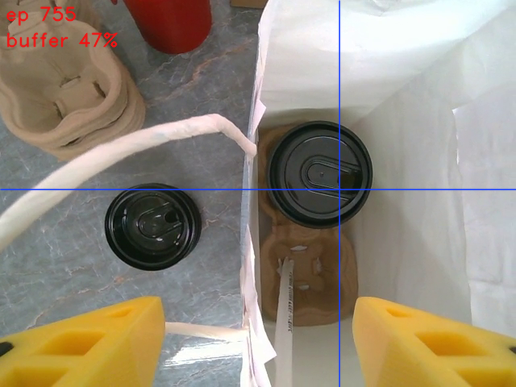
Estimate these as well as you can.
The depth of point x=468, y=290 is 18cm.
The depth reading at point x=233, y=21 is 40cm.
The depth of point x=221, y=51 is 39cm.
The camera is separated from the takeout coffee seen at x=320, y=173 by 25cm.
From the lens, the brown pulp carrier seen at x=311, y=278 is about 38cm away.
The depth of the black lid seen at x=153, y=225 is 33cm.
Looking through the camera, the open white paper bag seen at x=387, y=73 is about 21cm away.
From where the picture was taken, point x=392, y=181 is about 27cm away.
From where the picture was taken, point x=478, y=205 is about 17cm away.
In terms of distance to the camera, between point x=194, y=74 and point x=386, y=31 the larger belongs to point x=194, y=74.
